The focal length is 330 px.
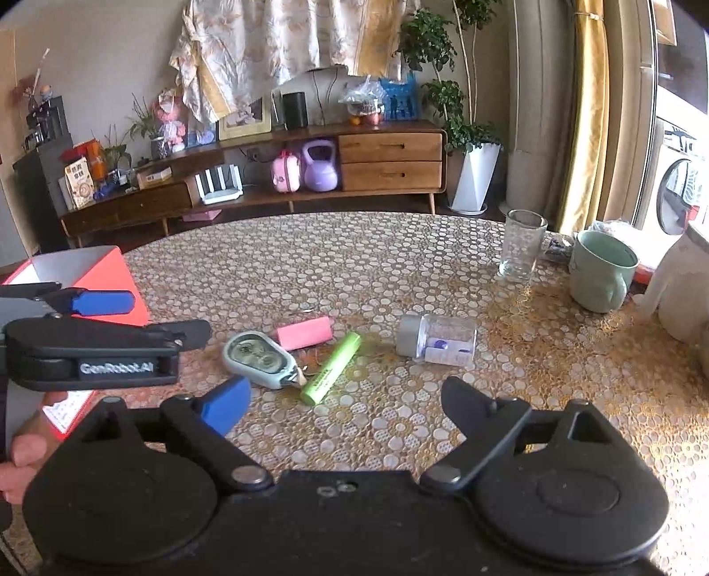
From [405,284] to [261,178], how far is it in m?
1.74

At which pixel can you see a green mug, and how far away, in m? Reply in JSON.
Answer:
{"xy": [603, 273], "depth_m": 0.277}

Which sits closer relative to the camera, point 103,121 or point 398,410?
point 398,410

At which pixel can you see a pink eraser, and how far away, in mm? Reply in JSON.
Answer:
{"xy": [305, 332], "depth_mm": 308}

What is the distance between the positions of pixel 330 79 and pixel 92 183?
68.34 inches

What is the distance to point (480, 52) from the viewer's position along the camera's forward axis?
1232mm

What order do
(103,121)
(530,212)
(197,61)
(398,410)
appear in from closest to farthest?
1. (398,410)
2. (530,212)
3. (197,61)
4. (103,121)

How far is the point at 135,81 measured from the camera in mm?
1422

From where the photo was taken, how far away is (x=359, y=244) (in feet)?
1.56

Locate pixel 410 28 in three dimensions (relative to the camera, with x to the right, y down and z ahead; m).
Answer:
(0.292, -1.299, 1.143)

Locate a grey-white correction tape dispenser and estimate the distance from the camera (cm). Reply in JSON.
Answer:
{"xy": [259, 359], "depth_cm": 29.4}

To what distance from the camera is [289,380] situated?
0.901 feet

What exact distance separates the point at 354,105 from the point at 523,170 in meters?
0.93

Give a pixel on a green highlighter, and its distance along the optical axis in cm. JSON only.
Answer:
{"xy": [333, 367], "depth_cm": 27.6}

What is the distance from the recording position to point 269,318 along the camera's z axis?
35.9 cm

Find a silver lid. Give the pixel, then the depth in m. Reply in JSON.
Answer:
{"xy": [409, 336], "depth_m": 0.274}

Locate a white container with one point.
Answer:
[683,284]

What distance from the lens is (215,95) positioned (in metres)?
1.46

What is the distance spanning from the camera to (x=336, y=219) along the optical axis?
1.823 ft

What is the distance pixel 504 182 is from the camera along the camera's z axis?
1.69 meters

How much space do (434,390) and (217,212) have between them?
198.5 centimetres

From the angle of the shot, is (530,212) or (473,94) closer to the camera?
(530,212)

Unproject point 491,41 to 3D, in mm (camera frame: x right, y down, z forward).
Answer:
(738, -1346, 1183)
